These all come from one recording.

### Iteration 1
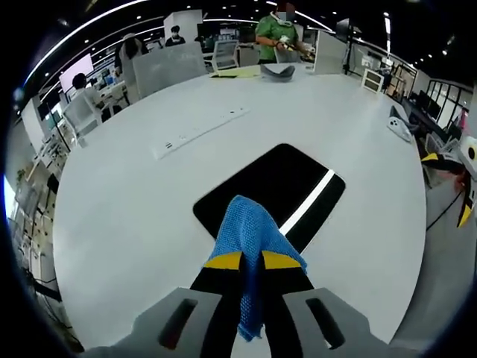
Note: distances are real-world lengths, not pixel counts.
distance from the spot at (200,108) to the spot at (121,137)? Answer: 28.6 cm
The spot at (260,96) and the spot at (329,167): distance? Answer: 36.8 cm
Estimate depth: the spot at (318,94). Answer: 54.9 cm

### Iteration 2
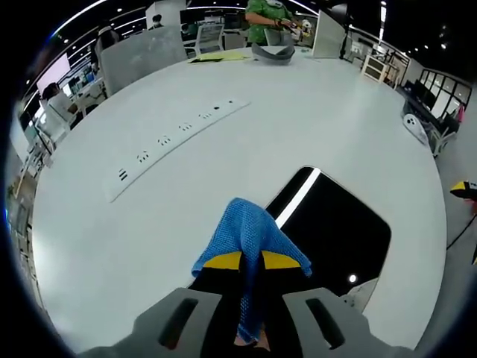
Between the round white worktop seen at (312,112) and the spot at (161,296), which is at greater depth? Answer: The round white worktop seen at (312,112)
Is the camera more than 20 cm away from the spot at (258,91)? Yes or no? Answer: Yes

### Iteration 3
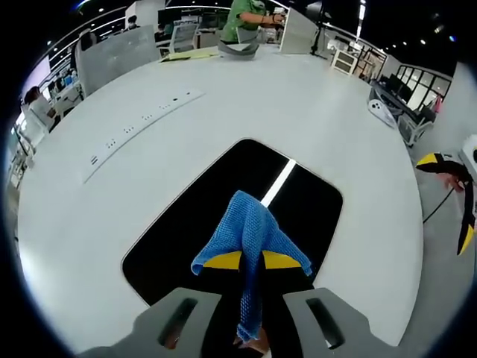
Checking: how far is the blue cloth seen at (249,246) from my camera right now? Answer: 10.7 cm
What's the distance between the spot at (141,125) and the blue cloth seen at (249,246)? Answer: 26.5 cm

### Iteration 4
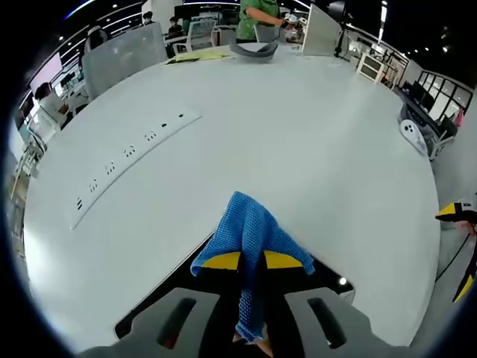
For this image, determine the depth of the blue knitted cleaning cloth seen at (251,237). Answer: 11.2 cm

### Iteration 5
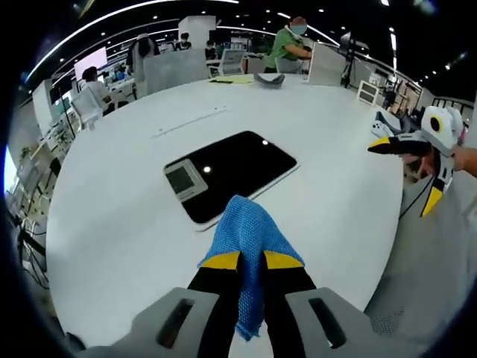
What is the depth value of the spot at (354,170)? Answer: 31.4 cm
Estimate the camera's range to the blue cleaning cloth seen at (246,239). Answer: 11.7 cm

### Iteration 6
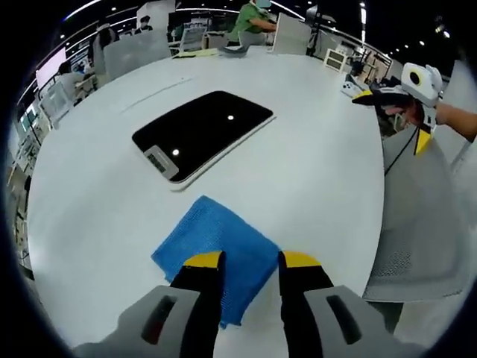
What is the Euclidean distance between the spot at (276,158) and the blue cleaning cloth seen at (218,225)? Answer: 13.1 cm
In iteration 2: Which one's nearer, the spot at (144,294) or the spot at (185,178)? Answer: The spot at (144,294)
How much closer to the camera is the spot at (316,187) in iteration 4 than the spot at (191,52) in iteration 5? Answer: 61.7 cm
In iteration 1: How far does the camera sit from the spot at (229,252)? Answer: 11.1 cm
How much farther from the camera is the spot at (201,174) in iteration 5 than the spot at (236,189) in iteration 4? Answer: 10.6 cm
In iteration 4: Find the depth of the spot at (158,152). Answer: 20.0 cm
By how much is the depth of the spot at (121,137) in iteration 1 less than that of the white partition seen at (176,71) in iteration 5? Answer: 44.1 cm
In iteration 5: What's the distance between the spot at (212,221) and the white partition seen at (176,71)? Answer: 113.3 cm
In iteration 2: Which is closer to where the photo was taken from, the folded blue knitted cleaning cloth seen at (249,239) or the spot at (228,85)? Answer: The folded blue knitted cleaning cloth seen at (249,239)
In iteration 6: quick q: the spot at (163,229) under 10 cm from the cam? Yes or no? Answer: No
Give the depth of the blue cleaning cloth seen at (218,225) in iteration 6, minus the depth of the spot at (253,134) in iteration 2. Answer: -8.1 cm
